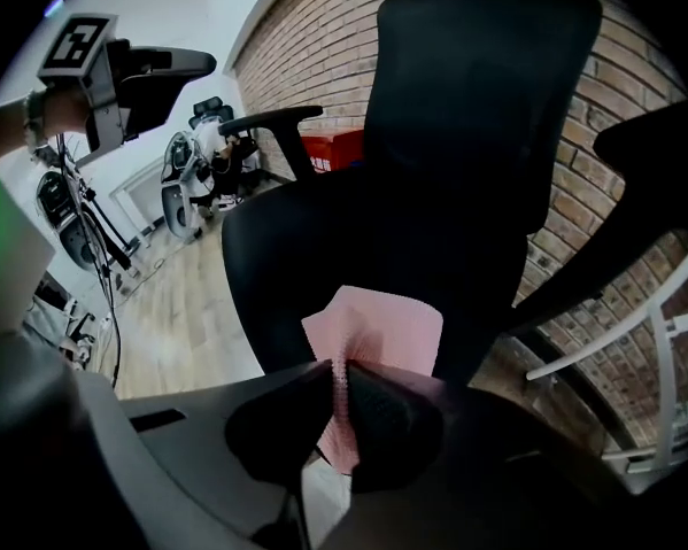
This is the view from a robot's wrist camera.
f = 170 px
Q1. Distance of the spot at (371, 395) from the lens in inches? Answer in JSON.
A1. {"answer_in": 3.1}

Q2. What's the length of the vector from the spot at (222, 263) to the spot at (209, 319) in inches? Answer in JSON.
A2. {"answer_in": 15.8}

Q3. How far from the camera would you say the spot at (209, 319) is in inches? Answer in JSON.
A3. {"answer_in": 27.3}

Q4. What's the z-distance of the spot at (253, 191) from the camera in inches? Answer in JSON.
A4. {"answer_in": 67.0}

